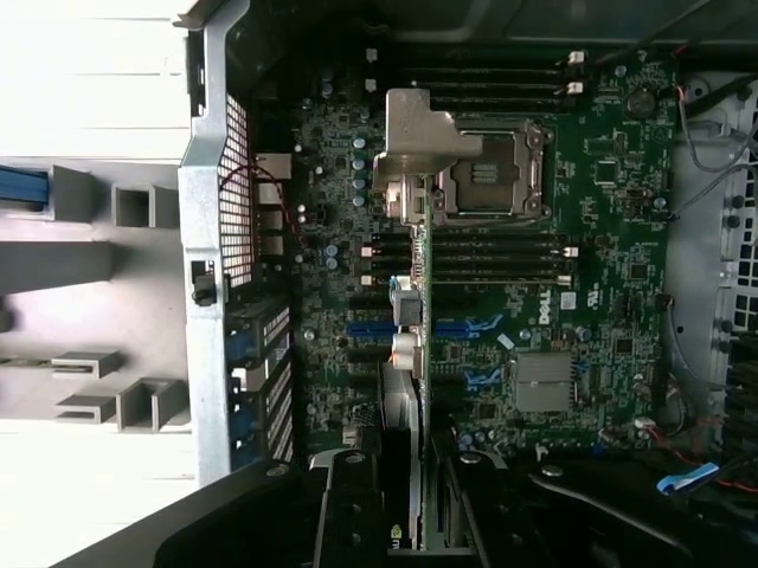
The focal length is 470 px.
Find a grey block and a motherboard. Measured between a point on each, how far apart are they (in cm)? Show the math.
Grey block: pixel (151, 401), depth ~ 36.2 cm
Motherboard: pixel (543, 278), depth ~ 34.9 cm
Offset across the image ~ 31.6 cm
Depth offset = 36.2 - 34.9 = 1.3 cm
Straight-line distance = sqrt(offset across the image**2 + depth offset**2) = sqrt(31.6**2 + 1.3**2) = 31.6 cm
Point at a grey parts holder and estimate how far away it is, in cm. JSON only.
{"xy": [146, 206], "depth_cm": 34.2}
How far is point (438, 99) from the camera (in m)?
0.336
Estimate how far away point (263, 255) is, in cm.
33.3
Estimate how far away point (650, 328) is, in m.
0.361
